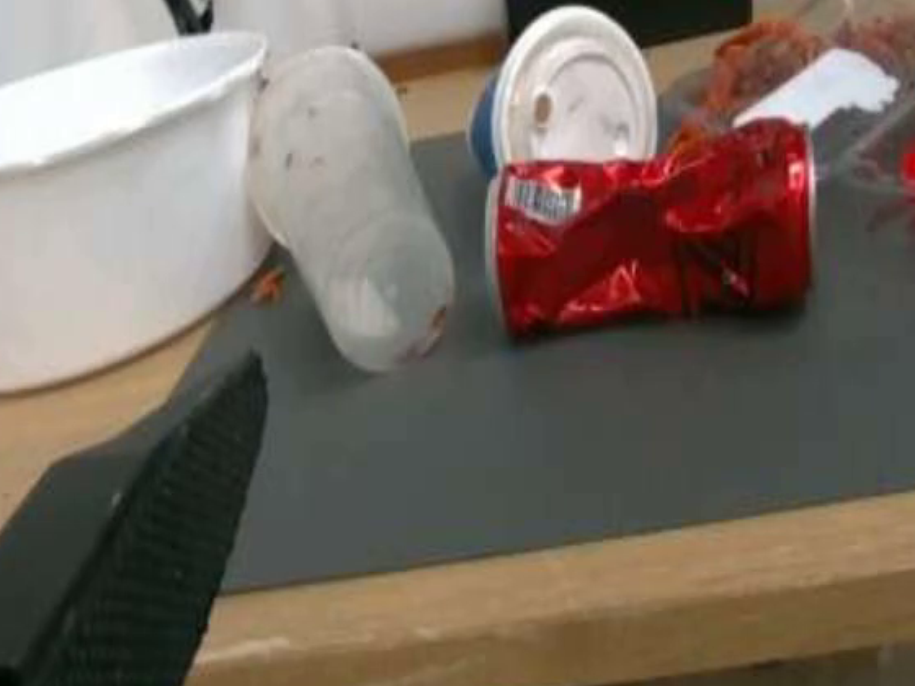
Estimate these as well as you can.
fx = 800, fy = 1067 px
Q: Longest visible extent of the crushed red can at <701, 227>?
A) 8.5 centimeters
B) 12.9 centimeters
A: B) 12.9 centimeters
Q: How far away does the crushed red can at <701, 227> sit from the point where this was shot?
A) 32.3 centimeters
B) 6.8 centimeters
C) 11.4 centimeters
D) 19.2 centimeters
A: A) 32.3 centimeters
